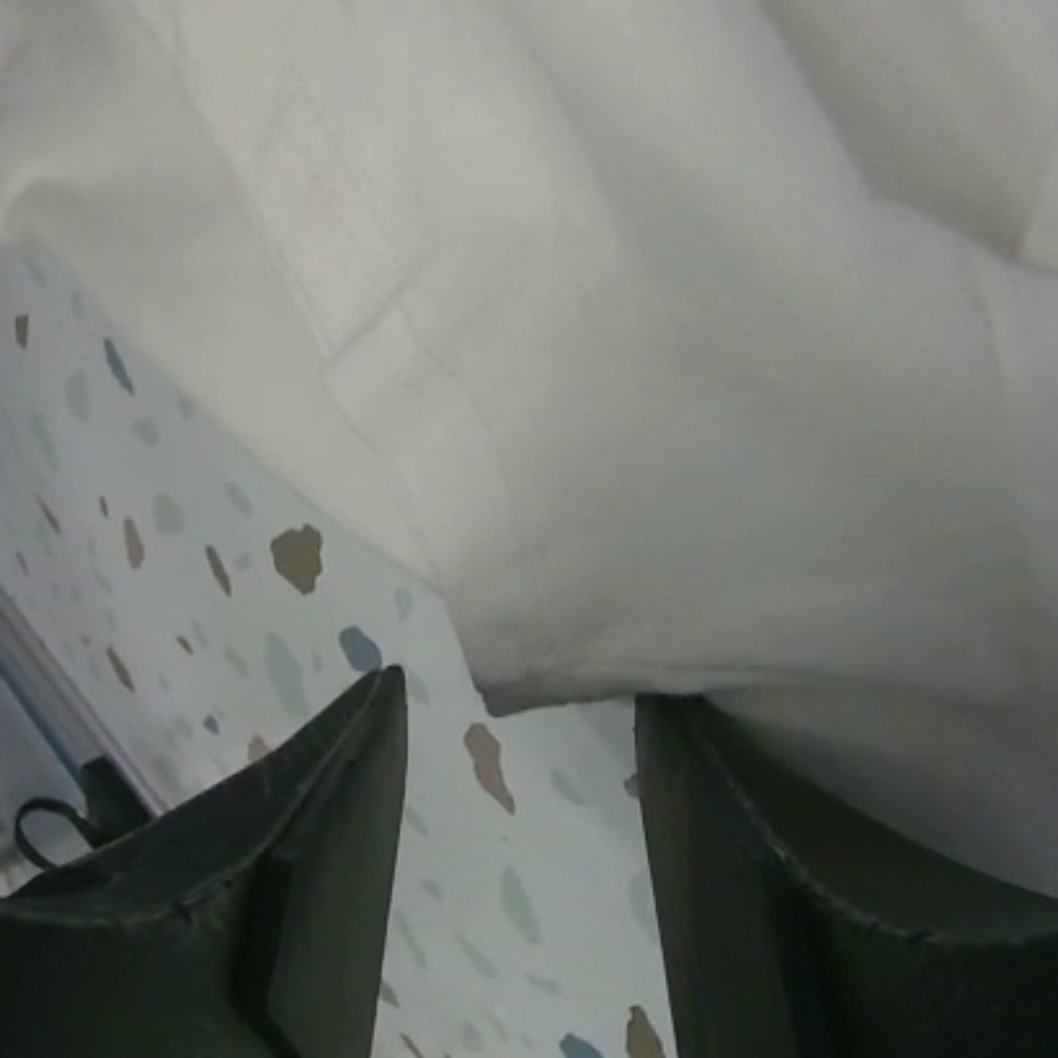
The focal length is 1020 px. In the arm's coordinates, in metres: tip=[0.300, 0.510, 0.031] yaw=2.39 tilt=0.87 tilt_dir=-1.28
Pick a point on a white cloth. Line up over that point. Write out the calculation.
White cloth: pixel (778, 313)
Where the gripper would land: (522, 695)
Offset right in the picture ~ 0.039 m
Offset up in the picture ~ 0.064 m
Picture right, in the arm's axes = (cos(yaw), sin(yaw)) = (cos(2.39), sin(2.39)) = (-0.731, 0.683)
Picture up, in the arm's axes = (-sin(yaw), cos(yaw)) = (-0.683, -0.731)
Move = offset right * picture right + offset up * picture up = 0.039 * (-0.731, 0.683) + 0.064 * (-0.683, -0.731) = (-0.072, -0.020) m
Target = tip + move = (0.300, 0.510) + (-0.072, -0.020) = (0.228, 0.490) m
Distance to move = sqrt((-0.072)**2 + (-0.020)**2) = 0.075 m
Lined up before the move (within 0.02 m)? 0.075 >= 0.02, so no
